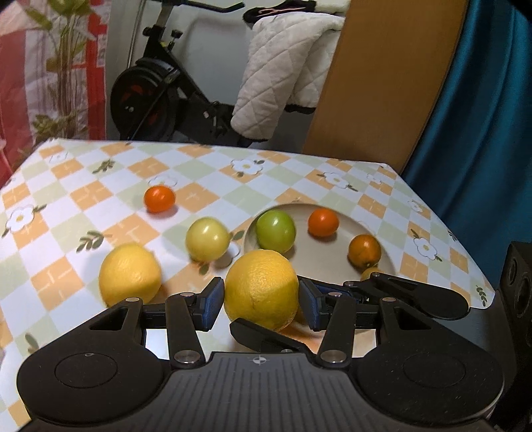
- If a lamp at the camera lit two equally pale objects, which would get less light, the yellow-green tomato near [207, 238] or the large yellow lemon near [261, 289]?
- the yellow-green tomato
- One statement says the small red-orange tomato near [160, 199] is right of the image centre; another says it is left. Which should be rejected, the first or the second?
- the first
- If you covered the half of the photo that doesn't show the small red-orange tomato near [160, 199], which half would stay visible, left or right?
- left
